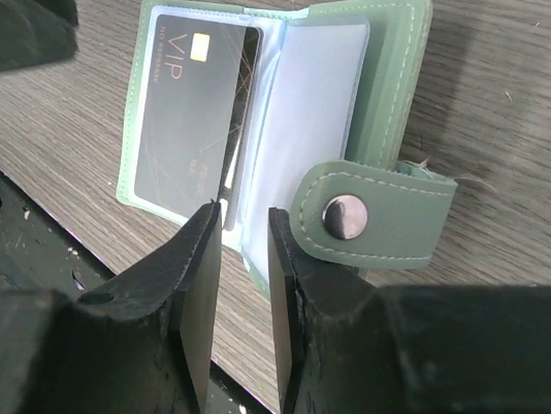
1. depth check: moving the dark credit card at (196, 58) to the card holder at (338, 55), does it go closer to the camera or farther from it?
Closer.
2. Consider the card holder at (338, 55). Is the dark credit card to its right or its left in the image?
Left.
